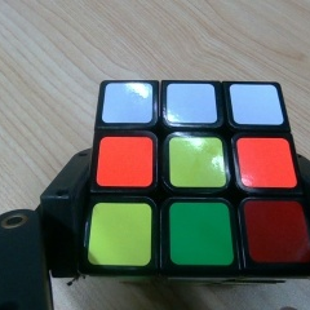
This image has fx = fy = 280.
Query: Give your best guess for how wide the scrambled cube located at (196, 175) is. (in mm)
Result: ~55 millimeters
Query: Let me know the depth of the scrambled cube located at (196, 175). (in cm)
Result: ~7 centimeters
